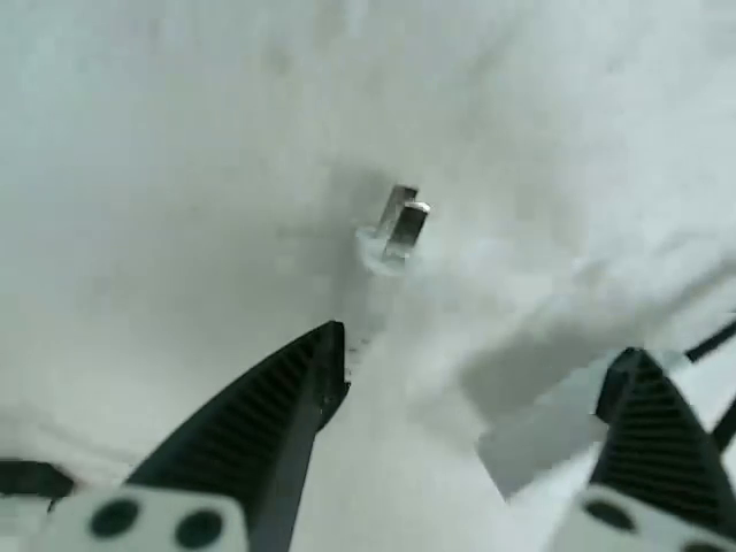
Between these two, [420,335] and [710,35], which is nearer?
[710,35]

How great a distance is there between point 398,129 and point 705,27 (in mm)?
76

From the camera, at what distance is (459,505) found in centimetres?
17.9

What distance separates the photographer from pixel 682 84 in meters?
0.127

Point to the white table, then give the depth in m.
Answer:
(174,151), 0.138 m

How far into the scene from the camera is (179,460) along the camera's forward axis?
0.285 ft

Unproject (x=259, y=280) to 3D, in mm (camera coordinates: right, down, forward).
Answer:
(-35, 1, 151)

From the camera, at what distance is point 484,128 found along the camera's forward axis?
0.430 feet

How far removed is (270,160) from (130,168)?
0.039 metres

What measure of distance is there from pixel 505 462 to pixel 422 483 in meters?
0.032

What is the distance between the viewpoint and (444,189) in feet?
0.456

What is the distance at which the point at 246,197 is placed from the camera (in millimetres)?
142

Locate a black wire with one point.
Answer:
[715, 336]

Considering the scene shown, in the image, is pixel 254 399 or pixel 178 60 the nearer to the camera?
pixel 254 399

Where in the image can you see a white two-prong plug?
[390, 244]

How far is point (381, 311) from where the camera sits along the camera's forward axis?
0.154 meters

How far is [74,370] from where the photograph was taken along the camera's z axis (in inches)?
6.50

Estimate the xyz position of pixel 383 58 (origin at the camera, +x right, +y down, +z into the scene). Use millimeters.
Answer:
(1, -53, 126)

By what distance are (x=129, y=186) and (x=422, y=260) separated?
83 millimetres
